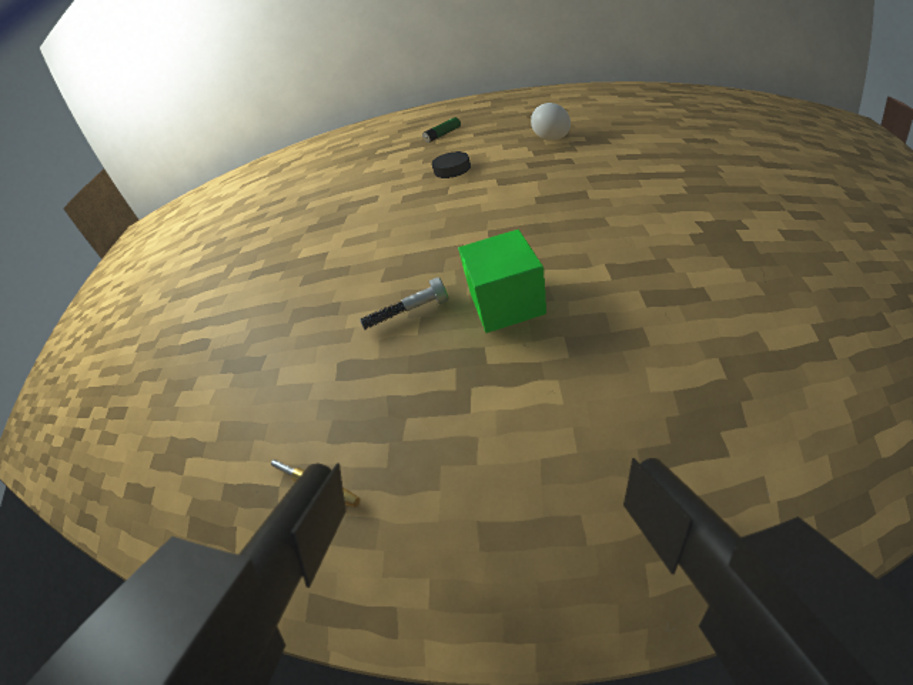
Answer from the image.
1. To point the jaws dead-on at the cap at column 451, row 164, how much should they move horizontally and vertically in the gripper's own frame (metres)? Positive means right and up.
(-0.017, +0.179)
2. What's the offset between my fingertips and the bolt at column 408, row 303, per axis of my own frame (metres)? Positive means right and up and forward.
(-0.039, +0.057, +0.104)
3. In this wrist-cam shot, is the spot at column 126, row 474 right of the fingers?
no
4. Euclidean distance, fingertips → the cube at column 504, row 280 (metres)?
0.097
